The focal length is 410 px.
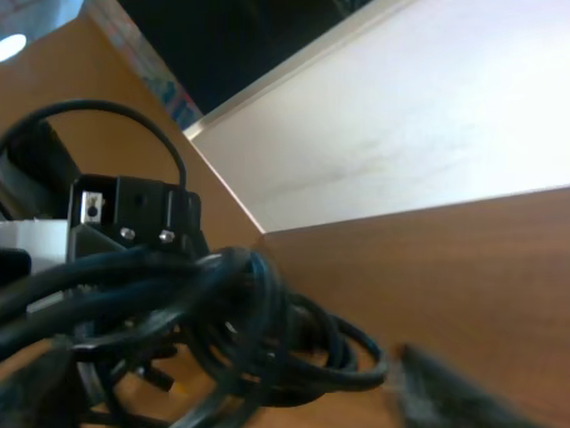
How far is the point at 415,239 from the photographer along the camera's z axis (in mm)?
794

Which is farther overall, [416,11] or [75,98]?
[75,98]

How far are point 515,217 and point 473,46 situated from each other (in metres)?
0.27

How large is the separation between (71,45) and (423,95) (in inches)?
33.53

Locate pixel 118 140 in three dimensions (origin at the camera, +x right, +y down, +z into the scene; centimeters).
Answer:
(-43.1, -18.9, 100.8)

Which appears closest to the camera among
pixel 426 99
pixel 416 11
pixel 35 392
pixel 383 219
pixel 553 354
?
pixel 35 392

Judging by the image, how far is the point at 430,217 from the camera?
32.37 inches

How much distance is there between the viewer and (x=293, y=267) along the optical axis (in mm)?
998

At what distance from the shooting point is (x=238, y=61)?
122.8cm

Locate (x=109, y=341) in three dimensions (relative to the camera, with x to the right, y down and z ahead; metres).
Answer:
(-0.052, 0.038, 0.116)

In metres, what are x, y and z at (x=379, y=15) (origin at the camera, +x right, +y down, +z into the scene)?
(0.145, -0.308, 0.648)

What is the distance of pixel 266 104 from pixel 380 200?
1.076ft

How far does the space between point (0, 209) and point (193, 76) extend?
97.4 centimetres

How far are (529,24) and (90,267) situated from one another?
62.6 cm

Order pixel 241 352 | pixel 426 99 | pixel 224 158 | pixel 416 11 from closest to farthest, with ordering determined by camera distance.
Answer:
pixel 241 352 → pixel 416 11 → pixel 426 99 → pixel 224 158

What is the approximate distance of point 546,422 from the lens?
0.43 metres

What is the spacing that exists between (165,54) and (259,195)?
474 mm

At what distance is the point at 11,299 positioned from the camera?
11.4 cm

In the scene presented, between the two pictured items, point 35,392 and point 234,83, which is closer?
point 35,392

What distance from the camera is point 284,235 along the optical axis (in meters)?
1.17

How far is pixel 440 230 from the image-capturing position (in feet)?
2.52

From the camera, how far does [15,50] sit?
89.3 cm

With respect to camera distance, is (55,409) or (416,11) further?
(416,11)
